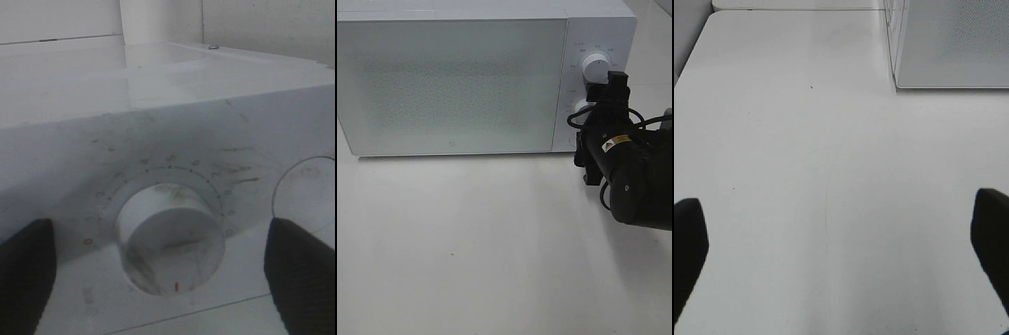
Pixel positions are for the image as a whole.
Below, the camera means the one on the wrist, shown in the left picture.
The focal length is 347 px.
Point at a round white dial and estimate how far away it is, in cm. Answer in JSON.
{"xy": [170, 234], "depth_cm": 11.6}
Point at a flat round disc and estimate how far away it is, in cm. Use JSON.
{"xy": [311, 192], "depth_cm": 14.4}
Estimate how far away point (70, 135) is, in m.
0.12
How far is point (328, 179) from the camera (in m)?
0.14
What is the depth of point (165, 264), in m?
0.12
